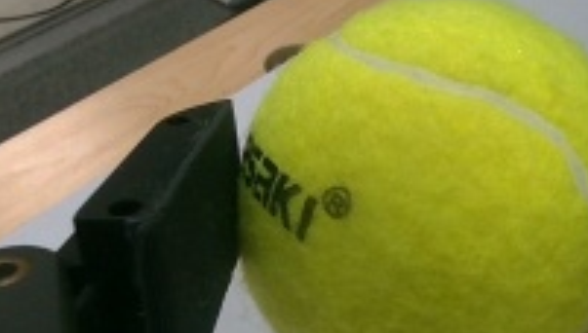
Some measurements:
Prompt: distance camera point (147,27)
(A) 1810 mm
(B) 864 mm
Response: (A)

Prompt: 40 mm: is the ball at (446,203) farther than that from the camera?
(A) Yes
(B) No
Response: (A)

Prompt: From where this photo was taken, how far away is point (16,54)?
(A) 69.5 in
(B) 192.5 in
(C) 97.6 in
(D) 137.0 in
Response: (A)

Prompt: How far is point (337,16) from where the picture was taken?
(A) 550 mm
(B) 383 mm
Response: (A)

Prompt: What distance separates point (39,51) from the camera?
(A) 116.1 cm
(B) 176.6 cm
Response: (B)

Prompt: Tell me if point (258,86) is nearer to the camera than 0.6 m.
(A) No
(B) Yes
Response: (B)

